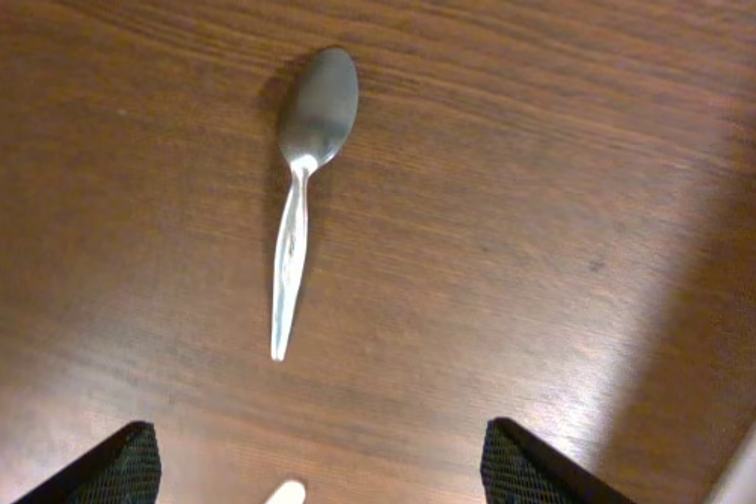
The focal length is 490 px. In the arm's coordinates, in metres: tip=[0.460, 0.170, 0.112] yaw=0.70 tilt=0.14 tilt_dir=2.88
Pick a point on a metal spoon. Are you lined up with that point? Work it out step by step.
Metal spoon: at (317, 115)
Where the gripper would land: (346, 258)
Offset right in the picture ~ -0.011 m
Offset up in the picture ~ 0.058 m
Picture right, in the arm's axes = (cos(yaw), sin(yaw)) = (cos(0.70), sin(0.70)) = (0.765, 0.644)
Picture up, in the arm's axes = (-sin(yaw), cos(yaw)) = (-0.644, 0.765)
Move = offset right * picture right + offset up * picture up = -0.011 * (0.765, 0.644) + 0.058 * (-0.644, 0.765) = (-0.046, 0.037) m
Goal = tip + move = (0.460, 0.170) + (-0.046, 0.037) = (0.414, 0.207) m
Length of the move = sqrt((-0.046)**2 + 0.037**2) = 0.059 m
Lined up (within 0.02 m)? 0.059 >= 0.02, so no
